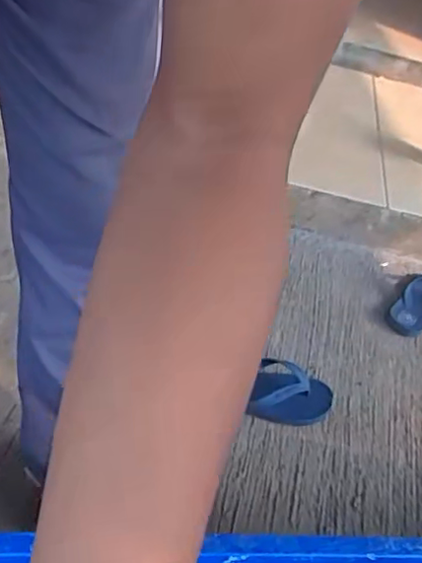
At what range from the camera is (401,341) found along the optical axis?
3.881 ft

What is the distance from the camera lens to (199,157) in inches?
8.63

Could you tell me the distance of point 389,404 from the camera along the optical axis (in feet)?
3.457

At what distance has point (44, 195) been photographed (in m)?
0.513

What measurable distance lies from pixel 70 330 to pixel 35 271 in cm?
6.6

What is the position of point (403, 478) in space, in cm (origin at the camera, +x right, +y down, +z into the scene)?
(30.9, 32.4, 93.1)

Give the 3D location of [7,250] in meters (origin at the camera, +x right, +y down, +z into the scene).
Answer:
(-0.422, -0.053, 1.224)

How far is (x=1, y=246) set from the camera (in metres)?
1.238

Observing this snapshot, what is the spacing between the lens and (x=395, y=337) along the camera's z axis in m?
1.182

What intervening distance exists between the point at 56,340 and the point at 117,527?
1.458 ft

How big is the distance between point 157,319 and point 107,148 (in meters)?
0.322

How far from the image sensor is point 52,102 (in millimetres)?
476

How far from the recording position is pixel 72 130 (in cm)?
48.3

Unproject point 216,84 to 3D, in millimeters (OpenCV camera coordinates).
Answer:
(1, -66, 216)

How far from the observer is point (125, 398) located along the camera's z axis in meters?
0.194
